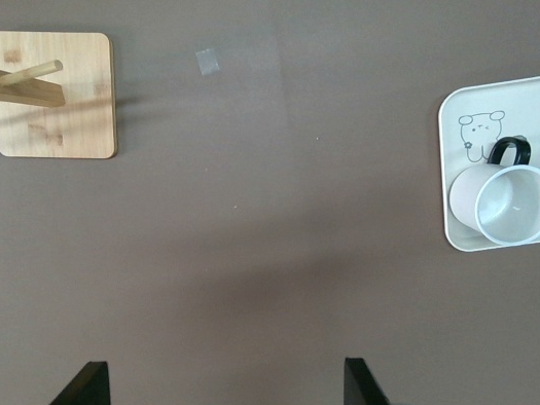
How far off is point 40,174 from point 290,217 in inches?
13.82

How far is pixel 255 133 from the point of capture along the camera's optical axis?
533mm

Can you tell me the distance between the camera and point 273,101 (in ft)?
1.730

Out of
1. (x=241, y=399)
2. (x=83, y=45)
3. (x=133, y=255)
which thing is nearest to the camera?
(x=83, y=45)

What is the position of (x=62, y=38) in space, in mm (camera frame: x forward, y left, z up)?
(504, 266, 210)

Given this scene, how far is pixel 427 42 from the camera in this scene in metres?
0.519

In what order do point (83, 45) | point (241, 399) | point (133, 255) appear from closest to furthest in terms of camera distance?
point (83, 45) → point (133, 255) → point (241, 399)

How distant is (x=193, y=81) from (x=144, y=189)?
159 mm

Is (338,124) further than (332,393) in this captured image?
No

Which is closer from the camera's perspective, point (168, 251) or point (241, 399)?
point (168, 251)

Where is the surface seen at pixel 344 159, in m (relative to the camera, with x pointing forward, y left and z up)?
(0.540, -0.098, 0.057)

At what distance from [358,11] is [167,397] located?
608 mm

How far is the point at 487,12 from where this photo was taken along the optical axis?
51.4cm

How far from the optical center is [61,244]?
21.82 inches

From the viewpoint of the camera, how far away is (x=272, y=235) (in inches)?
21.87

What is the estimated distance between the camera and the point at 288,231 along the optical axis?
1.821 feet

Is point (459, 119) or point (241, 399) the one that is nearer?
point (459, 119)

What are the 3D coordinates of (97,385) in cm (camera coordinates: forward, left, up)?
(13.4, 6.1, -6.4)

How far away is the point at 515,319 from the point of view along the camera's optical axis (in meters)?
0.579

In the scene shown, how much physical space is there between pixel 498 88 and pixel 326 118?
223mm

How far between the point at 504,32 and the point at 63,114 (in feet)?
1.889

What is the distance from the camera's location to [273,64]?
1.706 feet

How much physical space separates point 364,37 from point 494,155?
0.226m
